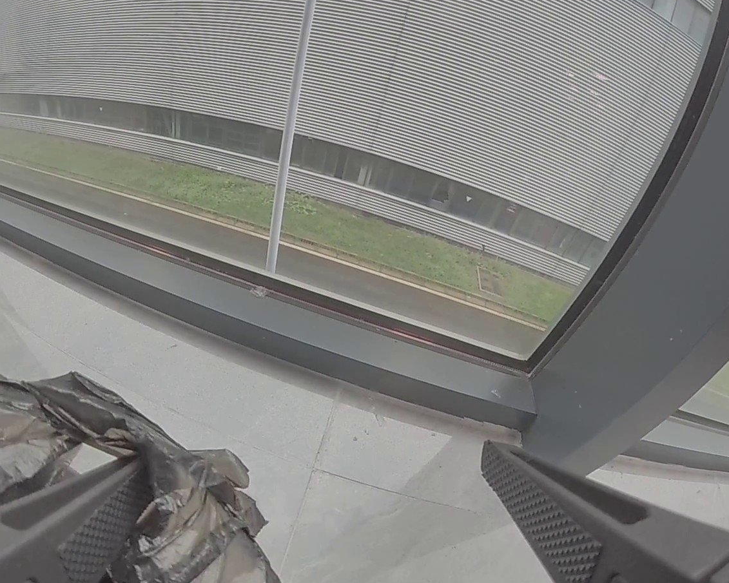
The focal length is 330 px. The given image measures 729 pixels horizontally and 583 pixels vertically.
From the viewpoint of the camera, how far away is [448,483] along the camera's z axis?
350 millimetres

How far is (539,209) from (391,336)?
0.239 m

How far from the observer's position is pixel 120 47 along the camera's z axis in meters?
0.290

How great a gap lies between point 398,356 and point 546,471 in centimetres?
34.1

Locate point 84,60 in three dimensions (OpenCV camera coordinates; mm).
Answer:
(-374, -320, 297)

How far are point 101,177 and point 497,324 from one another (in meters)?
0.628

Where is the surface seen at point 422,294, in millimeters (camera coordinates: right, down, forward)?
(76, 4, 439)

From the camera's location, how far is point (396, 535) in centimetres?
29.2

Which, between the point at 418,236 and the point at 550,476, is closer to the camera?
the point at 550,476

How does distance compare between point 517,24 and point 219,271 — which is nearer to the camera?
point 517,24

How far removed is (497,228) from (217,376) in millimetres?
372

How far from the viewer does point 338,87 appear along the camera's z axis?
309mm

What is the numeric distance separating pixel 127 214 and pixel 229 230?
18.8 centimetres

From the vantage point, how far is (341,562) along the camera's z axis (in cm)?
25.9

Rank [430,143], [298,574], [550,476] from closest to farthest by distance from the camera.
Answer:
[550,476], [298,574], [430,143]

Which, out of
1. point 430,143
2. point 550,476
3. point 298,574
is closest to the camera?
point 550,476

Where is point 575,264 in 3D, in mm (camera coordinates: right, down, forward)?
(259, -31, 378)

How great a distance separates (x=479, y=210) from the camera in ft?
1.191

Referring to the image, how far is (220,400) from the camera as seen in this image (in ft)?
1.140

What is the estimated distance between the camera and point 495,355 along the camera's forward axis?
1.506 ft

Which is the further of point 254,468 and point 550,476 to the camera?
point 254,468

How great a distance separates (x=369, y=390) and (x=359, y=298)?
12.4 centimetres

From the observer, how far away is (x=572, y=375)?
370 millimetres
